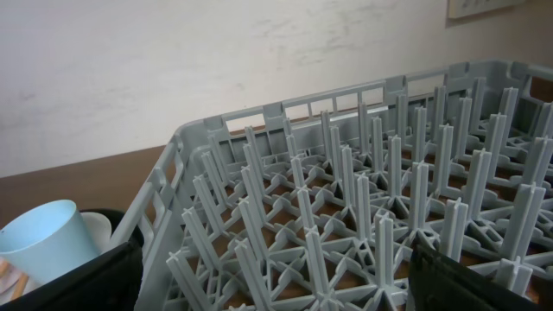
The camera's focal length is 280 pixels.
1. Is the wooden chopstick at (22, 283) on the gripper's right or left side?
left
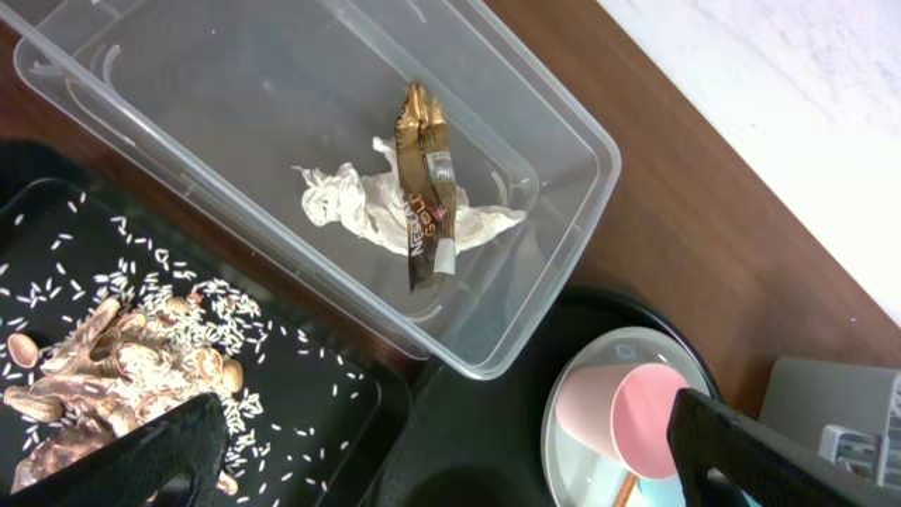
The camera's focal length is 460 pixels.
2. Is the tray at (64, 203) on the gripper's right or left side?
left
